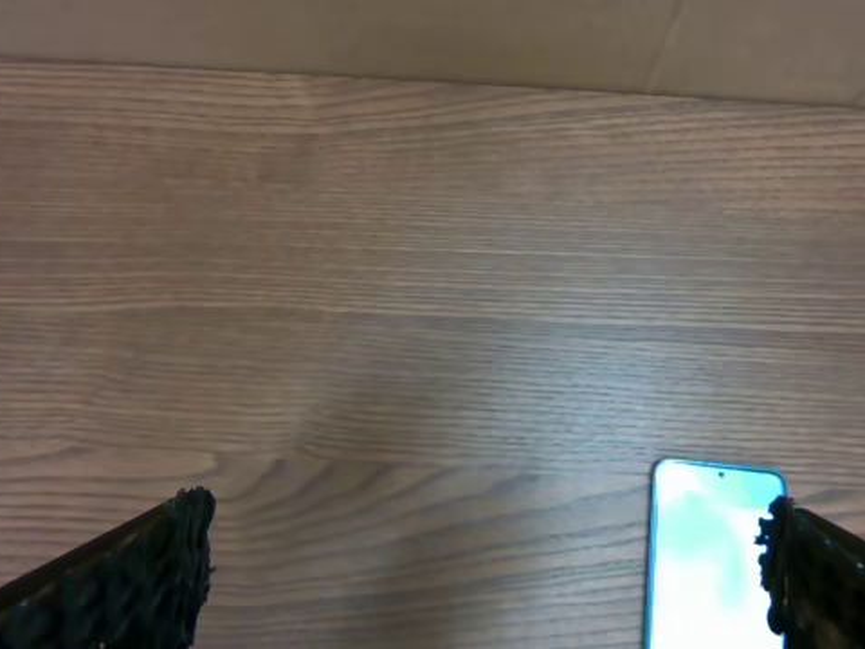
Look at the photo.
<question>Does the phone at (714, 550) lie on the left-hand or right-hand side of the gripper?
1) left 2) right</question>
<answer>2)</answer>
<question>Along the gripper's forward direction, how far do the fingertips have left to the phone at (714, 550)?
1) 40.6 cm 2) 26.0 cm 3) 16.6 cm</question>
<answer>3)</answer>
